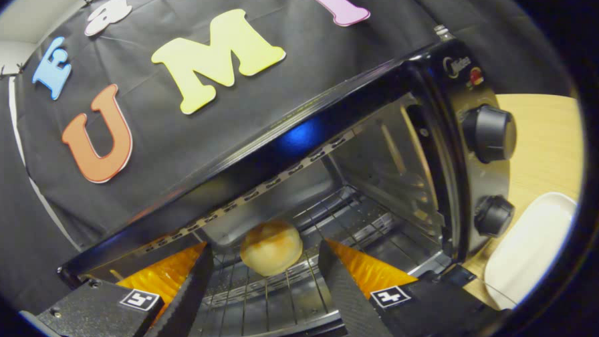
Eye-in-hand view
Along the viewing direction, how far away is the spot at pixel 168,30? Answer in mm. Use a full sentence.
The photo places the spot at pixel 168,30 at a depth of 444 mm.

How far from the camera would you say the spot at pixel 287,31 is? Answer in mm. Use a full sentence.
Seen from the camera, the spot at pixel 287,31 lies at a depth of 504 mm.

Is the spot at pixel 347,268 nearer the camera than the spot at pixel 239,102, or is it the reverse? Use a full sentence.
Comparing the spot at pixel 347,268 and the spot at pixel 239,102, the smaller distance from the camera belongs to the spot at pixel 347,268.

